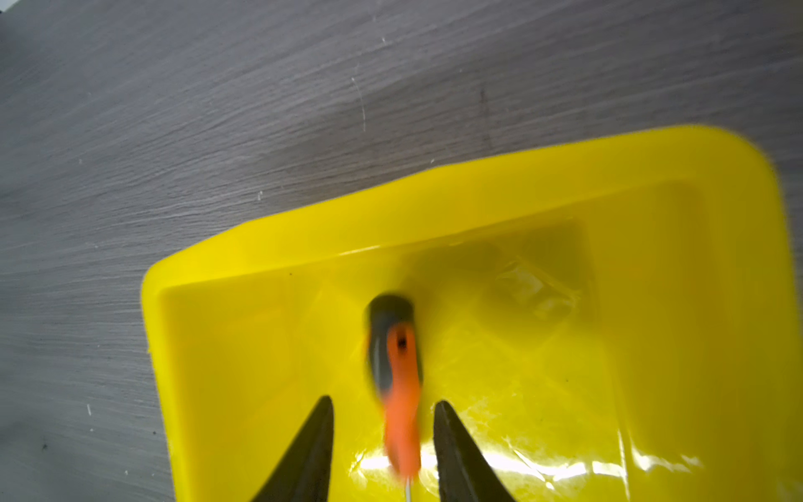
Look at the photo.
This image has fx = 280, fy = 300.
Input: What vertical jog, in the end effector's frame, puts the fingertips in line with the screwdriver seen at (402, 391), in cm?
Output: down: 2.5cm
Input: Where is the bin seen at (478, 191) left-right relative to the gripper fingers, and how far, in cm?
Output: right: 2.1cm
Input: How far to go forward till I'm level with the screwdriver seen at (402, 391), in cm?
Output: 2.6cm
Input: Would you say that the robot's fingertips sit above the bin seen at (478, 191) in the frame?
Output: nope
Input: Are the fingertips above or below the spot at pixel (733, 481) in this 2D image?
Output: above
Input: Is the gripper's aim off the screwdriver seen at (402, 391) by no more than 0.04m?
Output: yep
